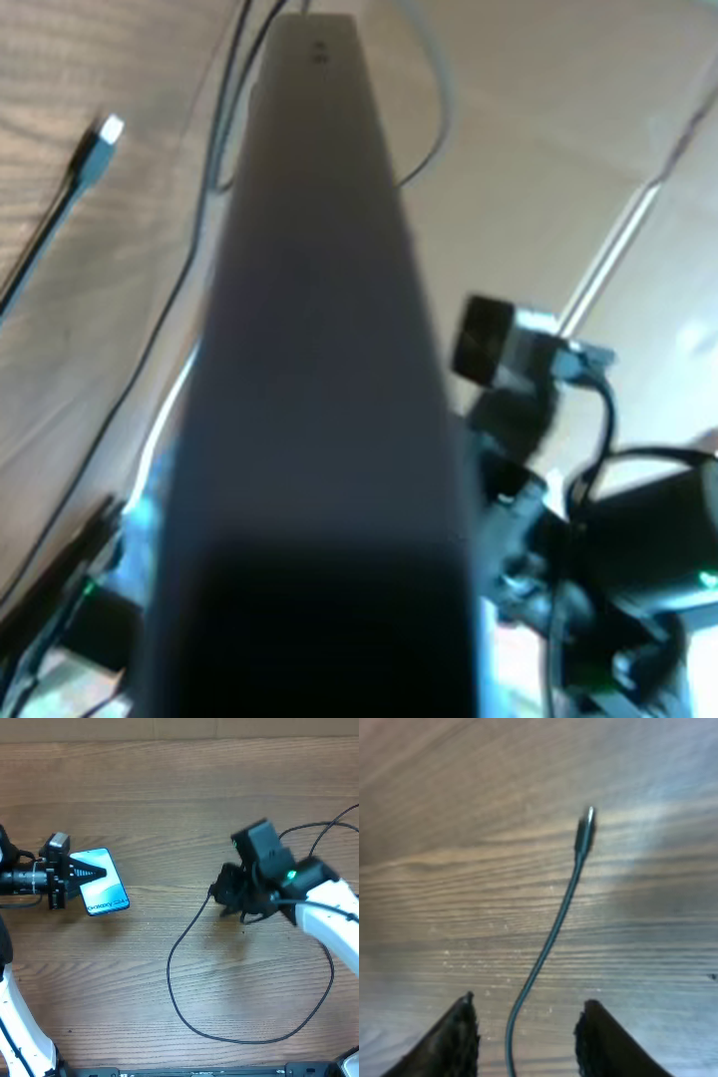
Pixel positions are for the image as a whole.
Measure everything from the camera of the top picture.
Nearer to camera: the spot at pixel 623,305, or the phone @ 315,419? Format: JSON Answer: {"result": "phone @ 315,419"}
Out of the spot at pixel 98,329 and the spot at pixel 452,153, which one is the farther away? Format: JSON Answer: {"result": "spot at pixel 452,153"}
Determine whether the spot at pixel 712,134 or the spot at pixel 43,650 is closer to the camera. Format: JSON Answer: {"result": "spot at pixel 43,650"}
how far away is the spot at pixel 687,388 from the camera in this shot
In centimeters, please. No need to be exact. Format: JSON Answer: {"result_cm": 108}
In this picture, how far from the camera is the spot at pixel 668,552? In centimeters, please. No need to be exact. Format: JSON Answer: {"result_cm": 33}
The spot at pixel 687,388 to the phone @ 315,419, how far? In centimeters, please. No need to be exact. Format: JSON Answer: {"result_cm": 112}
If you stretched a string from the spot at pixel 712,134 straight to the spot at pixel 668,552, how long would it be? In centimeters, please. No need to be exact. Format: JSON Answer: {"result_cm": 82}
